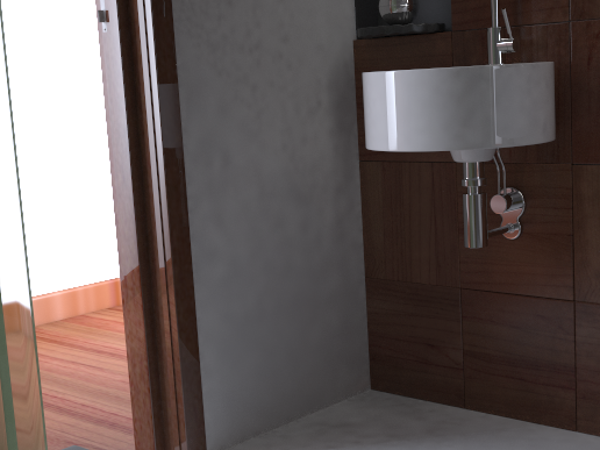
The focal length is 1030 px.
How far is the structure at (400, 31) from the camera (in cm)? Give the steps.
Endpoints: (356, 33), (445, 26)
Physical size ~ 22.5 cm
Size in pixels = sqrt((445 - 356)**2 + (33 - 26)**2) = 89 px
Depth = focal length * physical size / size in pixels = 1030 * 22.5 / 89 = 260.4 cm
